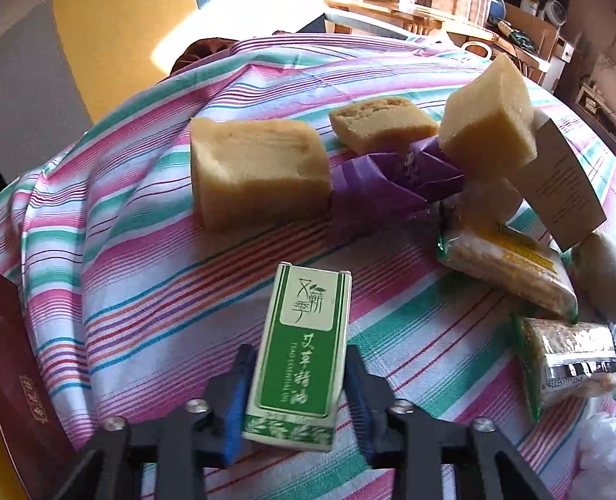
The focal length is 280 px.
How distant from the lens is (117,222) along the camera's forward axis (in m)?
0.160

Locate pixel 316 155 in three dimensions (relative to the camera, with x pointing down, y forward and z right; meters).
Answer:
(-0.051, 0.147, 0.005)

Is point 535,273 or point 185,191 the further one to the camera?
point 185,191

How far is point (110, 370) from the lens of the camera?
0.111m

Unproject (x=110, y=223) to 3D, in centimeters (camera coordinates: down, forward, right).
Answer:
(-2.3, 16.8, -14.2)

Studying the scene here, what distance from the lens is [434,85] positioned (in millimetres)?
297

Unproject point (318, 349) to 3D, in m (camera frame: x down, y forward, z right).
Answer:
(0.035, 0.095, 0.004)

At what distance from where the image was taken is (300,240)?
0.161m

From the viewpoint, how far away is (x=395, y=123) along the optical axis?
175 mm

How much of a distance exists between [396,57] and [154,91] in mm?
352

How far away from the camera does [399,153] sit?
0.168 m

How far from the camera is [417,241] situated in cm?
16.1

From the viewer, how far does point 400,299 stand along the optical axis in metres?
0.140

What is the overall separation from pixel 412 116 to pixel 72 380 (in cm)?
28.1

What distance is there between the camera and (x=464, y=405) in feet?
0.348

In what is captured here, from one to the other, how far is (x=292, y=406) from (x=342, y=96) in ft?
0.919

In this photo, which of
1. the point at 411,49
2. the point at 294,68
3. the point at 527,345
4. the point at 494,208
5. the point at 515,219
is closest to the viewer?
the point at 527,345

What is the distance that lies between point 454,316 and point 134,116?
328mm

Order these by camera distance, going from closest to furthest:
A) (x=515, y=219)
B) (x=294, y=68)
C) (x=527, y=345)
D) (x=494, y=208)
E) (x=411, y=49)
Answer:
1. (x=527, y=345)
2. (x=494, y=208)
3. (x=515, y=219)
4. (x=294, y=68)
5. (x=411, y=49)

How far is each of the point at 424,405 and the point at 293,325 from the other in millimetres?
75

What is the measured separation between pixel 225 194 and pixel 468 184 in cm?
13.9

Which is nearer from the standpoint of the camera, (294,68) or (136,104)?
(136,104)
